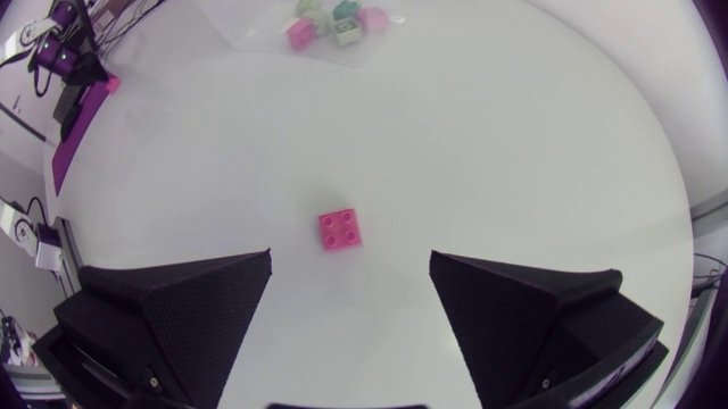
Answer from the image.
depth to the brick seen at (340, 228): 21.5 centimeters.
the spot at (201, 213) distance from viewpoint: 25.1 centimeters.
